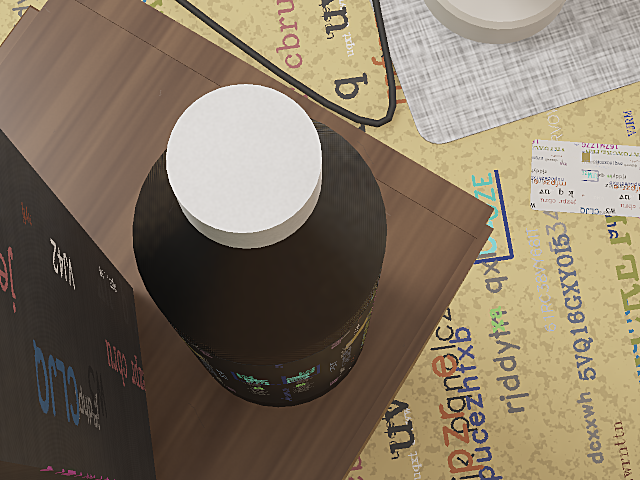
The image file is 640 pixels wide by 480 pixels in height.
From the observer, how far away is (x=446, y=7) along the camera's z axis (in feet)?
2.781

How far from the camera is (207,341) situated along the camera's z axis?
0.271m

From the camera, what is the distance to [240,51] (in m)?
0.877

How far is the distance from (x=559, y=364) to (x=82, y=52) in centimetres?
49.5

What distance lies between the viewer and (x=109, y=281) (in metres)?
0.356

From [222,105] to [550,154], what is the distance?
659mm

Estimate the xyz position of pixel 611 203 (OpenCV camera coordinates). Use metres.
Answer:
(0.212, -0.027, 0.848)

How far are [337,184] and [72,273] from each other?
8.1 centimetres

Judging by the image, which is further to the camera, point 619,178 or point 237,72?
point 619,178

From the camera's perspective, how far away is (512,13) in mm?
843

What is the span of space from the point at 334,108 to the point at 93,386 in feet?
1.894

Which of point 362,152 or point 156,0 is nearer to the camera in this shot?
point 362,152

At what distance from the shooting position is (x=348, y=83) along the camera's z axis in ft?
2.857

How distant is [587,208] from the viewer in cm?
84.7

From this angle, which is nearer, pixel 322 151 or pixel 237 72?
pixel 322 151

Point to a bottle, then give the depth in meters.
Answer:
(262,245), 0.232 meters

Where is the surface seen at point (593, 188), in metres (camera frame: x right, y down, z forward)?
(0.200, -0.038, 0.850)

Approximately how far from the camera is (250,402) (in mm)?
398
